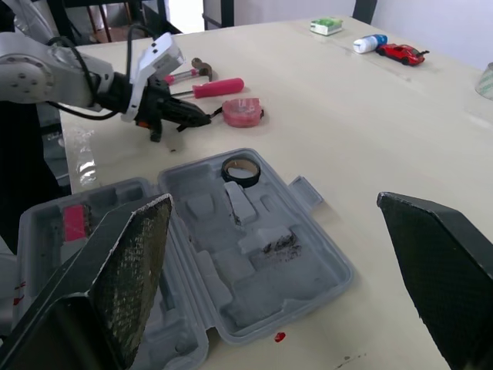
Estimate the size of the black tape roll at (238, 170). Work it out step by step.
True size ≈ 4.5 cm
Opposite edges: (222, 165), (259, 177)
Size in the image = sqrt((259 - 222)^2 + (177 - 165)^2) = 39 px
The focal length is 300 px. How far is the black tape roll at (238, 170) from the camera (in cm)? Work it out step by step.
Distance = focal length * true size / size in the image = 300 * 4.5 / 39 = 34.6 cm
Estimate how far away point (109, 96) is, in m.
0.36
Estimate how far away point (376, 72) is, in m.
0.62
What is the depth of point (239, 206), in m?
0.31
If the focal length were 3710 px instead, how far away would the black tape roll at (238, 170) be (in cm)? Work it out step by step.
Distance = focal length * true size / size in the image = 3710 * 4.5 / 39 = 428.1 cm
